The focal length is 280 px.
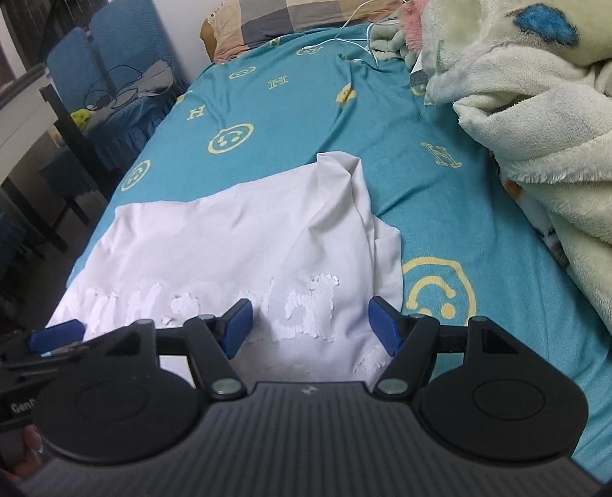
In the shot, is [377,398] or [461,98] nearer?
[377,398]

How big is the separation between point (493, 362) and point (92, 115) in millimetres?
1396

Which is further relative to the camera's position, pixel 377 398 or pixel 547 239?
pixel 547 239

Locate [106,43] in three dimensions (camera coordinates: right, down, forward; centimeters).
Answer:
(-98.5, -93.3, 85.1)

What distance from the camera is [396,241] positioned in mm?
217

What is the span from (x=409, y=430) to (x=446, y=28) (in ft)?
1.210

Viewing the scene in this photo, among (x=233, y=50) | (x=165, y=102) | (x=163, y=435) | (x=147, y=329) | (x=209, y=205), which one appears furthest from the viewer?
(x=165, y=102)

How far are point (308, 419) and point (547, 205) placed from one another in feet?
0.711

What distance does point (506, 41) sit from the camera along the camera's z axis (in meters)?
0.148

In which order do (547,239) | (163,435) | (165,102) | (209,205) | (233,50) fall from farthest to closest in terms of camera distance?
1. (165,102)
2. (233,50)
3. (209,205)
4. (547,239)
5. (163,435)

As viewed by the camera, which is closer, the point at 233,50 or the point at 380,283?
the point at 380,283

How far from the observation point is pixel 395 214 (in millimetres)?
251

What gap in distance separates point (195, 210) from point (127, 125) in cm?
92.2

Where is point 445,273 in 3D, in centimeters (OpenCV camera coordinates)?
(10.4, 2.8, 20.5)

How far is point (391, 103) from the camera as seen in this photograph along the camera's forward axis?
1.300 feet

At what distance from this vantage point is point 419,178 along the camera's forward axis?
0.280m

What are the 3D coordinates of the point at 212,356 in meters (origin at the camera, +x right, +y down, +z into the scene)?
(-0.027, 0.032, 0.069)

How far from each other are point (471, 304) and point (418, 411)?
0.553ft

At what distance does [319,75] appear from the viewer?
19.69 inches

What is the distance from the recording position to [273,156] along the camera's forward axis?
1.145ft

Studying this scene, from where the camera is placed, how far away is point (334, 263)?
0.178 m

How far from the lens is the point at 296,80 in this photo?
0.509 meters

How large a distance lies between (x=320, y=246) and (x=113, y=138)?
1.137m
